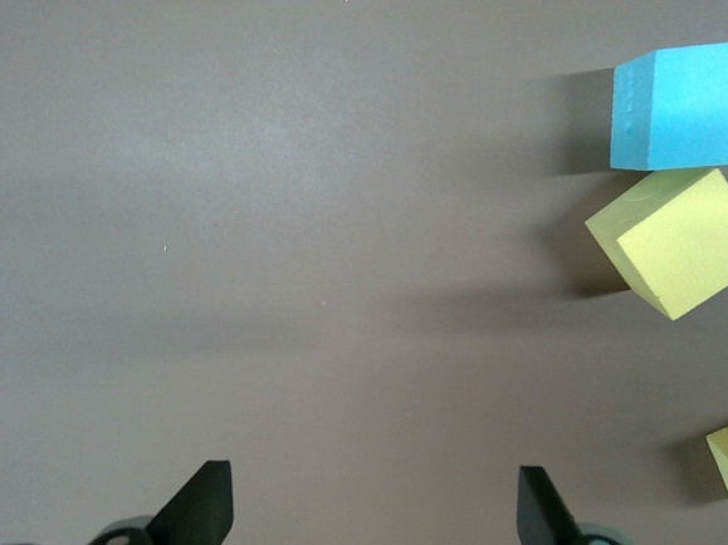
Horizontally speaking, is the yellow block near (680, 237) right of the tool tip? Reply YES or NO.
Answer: YES
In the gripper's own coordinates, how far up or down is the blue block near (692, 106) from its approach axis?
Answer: It's 155 mm up in the gripper's frame.
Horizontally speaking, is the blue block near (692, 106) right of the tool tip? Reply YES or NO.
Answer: YES
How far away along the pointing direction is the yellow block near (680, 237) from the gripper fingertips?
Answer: About 104 mm, forward only.
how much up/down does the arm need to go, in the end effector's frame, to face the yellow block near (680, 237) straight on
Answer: That's 91 mm up, gripper frame.
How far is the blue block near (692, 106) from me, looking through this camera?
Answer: Roughly 242 mm from the viewpoint.
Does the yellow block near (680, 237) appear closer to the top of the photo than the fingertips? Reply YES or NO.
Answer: YES.
